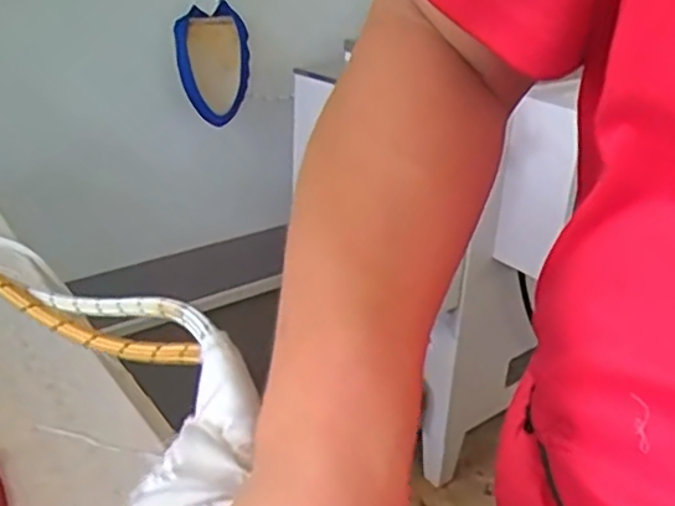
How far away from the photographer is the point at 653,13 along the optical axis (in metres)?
0.221

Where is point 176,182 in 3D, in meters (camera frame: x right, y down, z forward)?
(-0.318, -0.139, 1.466)

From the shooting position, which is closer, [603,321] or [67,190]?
[603,321]

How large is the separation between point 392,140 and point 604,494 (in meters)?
0.158

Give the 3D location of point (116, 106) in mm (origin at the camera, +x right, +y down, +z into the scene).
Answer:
(-393, -261, 1312)

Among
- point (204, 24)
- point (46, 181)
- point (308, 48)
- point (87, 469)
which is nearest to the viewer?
point (87, 469)

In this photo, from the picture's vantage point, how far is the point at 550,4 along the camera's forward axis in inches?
11.21

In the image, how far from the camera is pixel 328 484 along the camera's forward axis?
23.7 centimetres

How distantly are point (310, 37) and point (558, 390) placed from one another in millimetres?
1396

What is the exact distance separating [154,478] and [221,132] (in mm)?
1205

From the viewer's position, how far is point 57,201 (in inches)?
50.85

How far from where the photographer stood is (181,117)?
4.582ft

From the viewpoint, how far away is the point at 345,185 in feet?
1.002

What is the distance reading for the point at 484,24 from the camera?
0.986ft

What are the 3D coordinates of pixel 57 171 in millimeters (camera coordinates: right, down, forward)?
(-476, -139, 1265)

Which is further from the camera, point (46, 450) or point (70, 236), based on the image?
point (70, 236)

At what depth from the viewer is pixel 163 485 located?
324 millimetres

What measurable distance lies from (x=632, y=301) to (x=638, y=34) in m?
0.094

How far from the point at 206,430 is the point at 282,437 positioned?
0.345 ft

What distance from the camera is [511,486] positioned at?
0.375 m

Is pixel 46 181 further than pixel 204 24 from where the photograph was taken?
No

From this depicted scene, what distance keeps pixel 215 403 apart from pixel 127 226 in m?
1.143

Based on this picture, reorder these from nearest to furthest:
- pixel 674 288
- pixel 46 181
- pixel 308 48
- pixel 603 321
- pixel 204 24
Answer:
pixel 674 288
pixel 603 321
pixel 46 181
pixel 204 24
pixel 308 48
